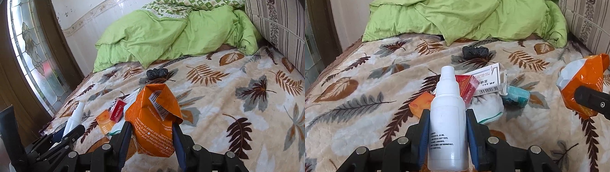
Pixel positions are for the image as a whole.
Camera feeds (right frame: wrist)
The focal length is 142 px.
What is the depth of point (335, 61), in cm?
50.8
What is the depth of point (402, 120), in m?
0.244
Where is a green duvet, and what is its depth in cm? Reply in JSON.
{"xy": [460, 15], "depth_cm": 53.2}
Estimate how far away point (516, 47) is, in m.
0.515
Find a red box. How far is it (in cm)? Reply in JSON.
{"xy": [467, 88], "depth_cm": 22.7}
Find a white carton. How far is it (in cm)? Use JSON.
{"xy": [489, 79], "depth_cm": 23.5}
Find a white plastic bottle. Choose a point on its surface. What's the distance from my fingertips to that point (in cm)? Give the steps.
Where the fingertips would meet: pixel (448, 113), depth ~ 13.1 cm
White plastic bottle: pixel (447, 126), depth ~ 9.5 cm
Ahead = object depth - fingertip depth = 9.5 - 13.1 = -3.6 cm
Right of the fingertips ~ 0.0 cm
Down from the fingertips ~ 0.0 cm
Straight-line distance = sqrt(ahead**2 + right**2 + down**2) = sqrt((-3.6)**2 + 0.0**2 + 0.0**2) = 3.6 cm
